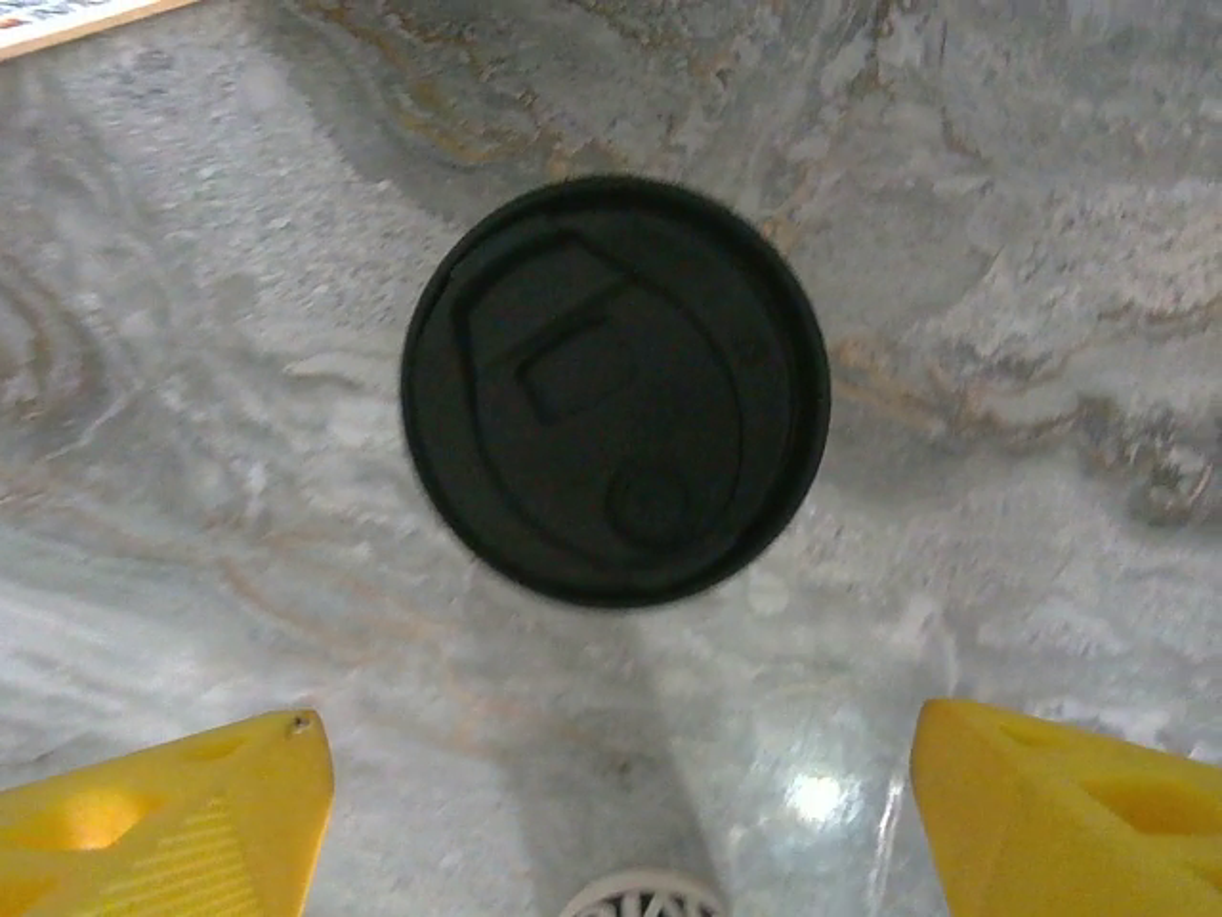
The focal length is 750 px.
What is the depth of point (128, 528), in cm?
21.5
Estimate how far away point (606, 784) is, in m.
0.231
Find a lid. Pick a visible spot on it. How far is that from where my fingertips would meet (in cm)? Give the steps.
Where the fingertips would meet: at (622, 741), depth ≈ 9.3 cm
Lid: at (617, 392), depth ≈ 14.4 cm
Forward = object depth - fingertip depth = 14.4 - 9.3 = 5.1 cm
Right of the fingertips ≈ 0.0 cm
Down from the fingertips ≈ -4.8 cm
Straight-line distance = sqrt(forward^2 + right^2 + down^2) = sqrt(5.1^2 + 0.0^2 + (-4.8)^2) = 7.0 cm
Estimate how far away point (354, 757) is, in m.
0.228
